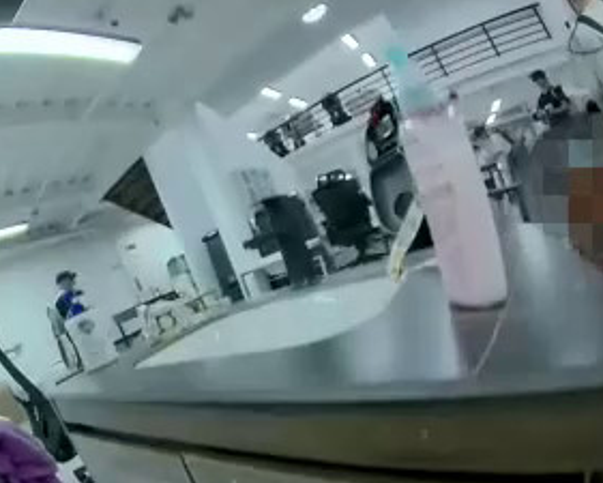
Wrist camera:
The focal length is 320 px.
The depth of the point at column 209, row 155 is 3.38 m.
Between the point at column 1, row 189 and the point at column 74, row 430, the one lying at greater depth is the point at column 1, row 189.
The estimated distance from the point at column 74, row 430 to the point at column 1, row 189 is 4.14 m.
From the lens, the point at column 192, row 267 is about 3.95 m away.
distance from the point at column 286, row 247 to the point at column 189, row 438 is roughly 0.43 m
From where the picture was taken, the point at column 189, row 438 is about 0.28 m away.
